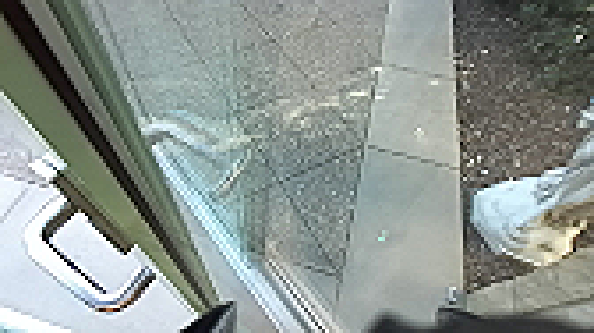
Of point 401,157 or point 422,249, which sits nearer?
point 422,249

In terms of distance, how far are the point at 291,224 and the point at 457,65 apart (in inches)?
65.73

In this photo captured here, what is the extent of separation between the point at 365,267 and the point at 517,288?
0.508 metres

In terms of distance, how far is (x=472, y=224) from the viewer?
145.2cm

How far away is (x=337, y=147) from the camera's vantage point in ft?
4.061

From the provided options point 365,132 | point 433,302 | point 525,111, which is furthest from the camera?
point 525,111

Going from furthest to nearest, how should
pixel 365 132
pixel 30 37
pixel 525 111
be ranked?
pixel 525 111 > pixel 365 132 > pixel 30 37

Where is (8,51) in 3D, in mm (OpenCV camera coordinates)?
(-149, -60, 165)

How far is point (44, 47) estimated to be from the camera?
18.4cm

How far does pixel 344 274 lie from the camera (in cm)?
117.3

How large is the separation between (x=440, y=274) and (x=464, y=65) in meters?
1.485

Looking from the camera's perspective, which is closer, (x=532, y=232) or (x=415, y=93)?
(x=532, y=232)

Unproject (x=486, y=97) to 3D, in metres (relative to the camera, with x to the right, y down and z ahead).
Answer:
(1.133, -0.413, 1.893)

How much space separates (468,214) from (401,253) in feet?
1.655

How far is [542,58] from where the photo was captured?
1928mm

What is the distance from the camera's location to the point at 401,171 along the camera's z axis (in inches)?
57.23

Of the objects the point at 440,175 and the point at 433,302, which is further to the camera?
the point at 440,175

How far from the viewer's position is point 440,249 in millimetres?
1283

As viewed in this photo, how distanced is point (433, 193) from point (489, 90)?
0.886m

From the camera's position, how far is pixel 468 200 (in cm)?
156.5

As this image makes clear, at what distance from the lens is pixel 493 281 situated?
4.013 feet

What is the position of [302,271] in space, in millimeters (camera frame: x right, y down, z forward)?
(24, 393, 1198)

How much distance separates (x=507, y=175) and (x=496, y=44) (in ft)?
3.416
